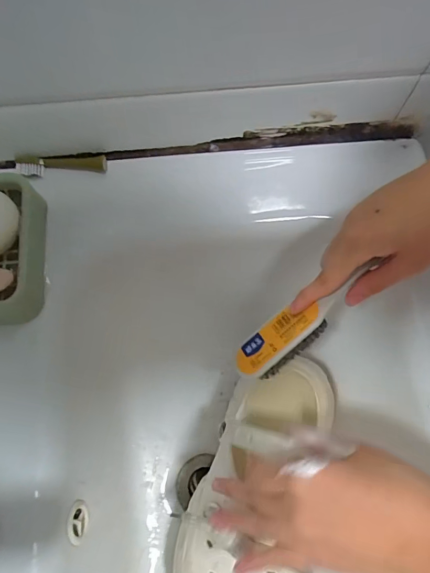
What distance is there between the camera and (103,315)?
36.4 centimetres

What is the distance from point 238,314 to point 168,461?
0.17 m

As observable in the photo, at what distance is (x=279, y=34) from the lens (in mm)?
375

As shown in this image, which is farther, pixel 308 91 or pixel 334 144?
pixel 334 144

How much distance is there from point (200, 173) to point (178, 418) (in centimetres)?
25.4

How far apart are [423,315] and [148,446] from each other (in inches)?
11.65

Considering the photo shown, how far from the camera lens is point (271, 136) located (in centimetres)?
38.0

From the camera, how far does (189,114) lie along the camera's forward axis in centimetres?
34.3

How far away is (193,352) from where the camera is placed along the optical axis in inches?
16.31

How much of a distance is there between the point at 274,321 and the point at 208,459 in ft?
0.61

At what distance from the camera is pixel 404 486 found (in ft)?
0.70

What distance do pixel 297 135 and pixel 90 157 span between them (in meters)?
0.20

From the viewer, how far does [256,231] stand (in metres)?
0.38

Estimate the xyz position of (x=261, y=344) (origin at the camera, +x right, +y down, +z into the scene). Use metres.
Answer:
(0.040, 0.049, 0.330)

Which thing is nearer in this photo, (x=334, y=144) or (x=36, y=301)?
(x=36, y=301)

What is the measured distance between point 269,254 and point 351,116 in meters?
0.15

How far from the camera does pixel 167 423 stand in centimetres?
41.1

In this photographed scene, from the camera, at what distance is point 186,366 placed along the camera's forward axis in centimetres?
41.5

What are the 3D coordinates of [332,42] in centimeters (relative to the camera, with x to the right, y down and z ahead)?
(11.0, -23.0, 36.6)

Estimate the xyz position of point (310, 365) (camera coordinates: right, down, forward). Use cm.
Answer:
(8.9, 7.4, 36.3)

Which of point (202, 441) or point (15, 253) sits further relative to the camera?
point (202, 441)
